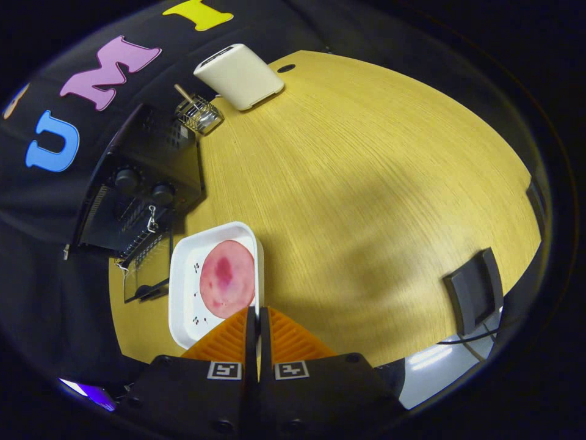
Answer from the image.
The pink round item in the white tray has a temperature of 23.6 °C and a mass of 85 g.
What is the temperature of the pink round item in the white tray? 23.6 °C
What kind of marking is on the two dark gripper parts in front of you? Each has a black-and-white square marker on it.
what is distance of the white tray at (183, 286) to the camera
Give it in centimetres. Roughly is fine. Roughly 21 centimetres.
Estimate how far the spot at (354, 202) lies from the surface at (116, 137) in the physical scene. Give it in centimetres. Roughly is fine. The distance is about 34 centimetres.
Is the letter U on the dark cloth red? No, the letter U is blue.
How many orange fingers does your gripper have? Your gripper has two orange fingers.
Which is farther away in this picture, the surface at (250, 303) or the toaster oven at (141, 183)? The toaster oven at (141, 183), I'd say.
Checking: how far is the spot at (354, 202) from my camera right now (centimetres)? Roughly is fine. Roughly 22 centimetres from the viewpoint.
